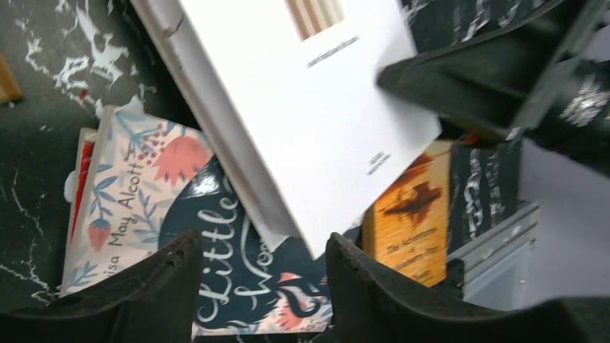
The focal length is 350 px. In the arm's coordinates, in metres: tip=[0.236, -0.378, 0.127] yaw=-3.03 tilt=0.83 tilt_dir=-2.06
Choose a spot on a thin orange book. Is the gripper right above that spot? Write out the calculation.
Thin orange book: at (407, 216)
Going straight down, the gripper lands at: (204, 207)
Gap right in the image: about 0.220 m
Gap up in the image: about -0.044 m
Image right, in the arm's axes = (cos(yaw), sin(yaw)) = (cos(-3.03), sin(-3.03)) = (-0.994, -0.111)
Image up, in the arm's axes = (-sin(yaw), cos(yaw)) = (0.111, -0.994)
Move = gap right * image right + gap up * image up = 0.220 * (-0.994, -0.111) + (-0.044) * (0.111, -0.994) = (-0.224, 0.019) m
Goal = tip + move = (0.236, -0.378) + (-0.224, 0.019) = (0.012, -0.359) m
Distance to move = sqrt((-0.224)^2 + 0.019^2) = 0.225 m
Lined up (within 0.02 m)? 0.225 >= 0.02, so no
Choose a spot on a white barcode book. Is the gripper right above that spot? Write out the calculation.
White barcode book: at (275, 62)
Going straight down, the gripper lands at: (204, 207)
Gap right in the image: about 0.027 m
Gap up in the image: about 0.077 m
Image right, in the arm's axes = (cos(yaw), sin(yaw)) = (cos(-3.03), sin(-3.03)) = (-0.994, -0.111)
Image up, in the arm's axes = (-sin(yaw), cos(yaw)) = (0.111, -0.994)
Move = gap right * image right + gap up * image up = 0.027 * (-0.994, -0.111) + 0.077 * (0.111, -0.994) = (-0.018, -0.080) m
Goal = tip + move = (0.236, -0.378) + (-0.018, -0.080) = (0.218, -0.458) m
Distance to move = sqrt((-0.018)^2 + (-0.080)^2) = 0.082 m
Lined up (within 0.02 m)? 0.082 >= 0.02, so no
